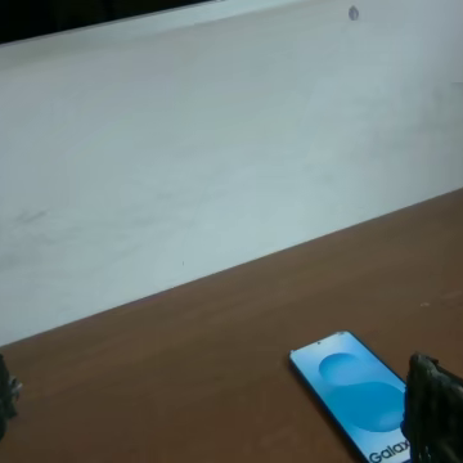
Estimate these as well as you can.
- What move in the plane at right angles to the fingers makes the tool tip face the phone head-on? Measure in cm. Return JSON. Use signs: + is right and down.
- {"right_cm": 13.3, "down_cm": 22.7}
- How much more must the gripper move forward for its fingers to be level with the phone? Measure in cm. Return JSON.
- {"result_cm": 21.0}
